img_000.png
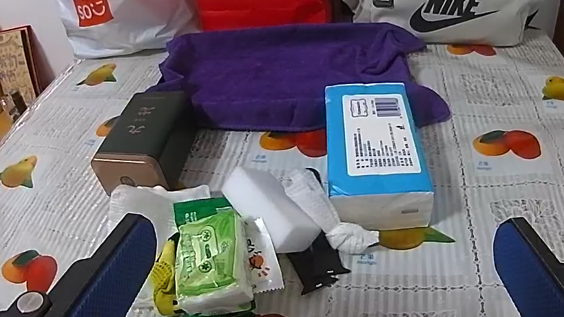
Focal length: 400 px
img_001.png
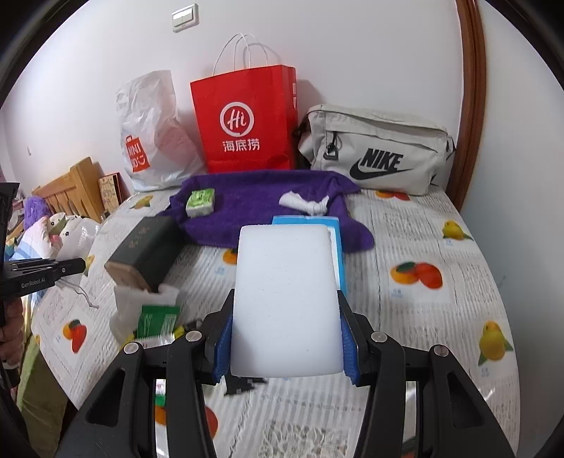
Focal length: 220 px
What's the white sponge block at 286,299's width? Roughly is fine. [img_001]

51 millimetres

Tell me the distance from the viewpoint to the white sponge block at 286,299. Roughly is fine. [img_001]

102 millimetres

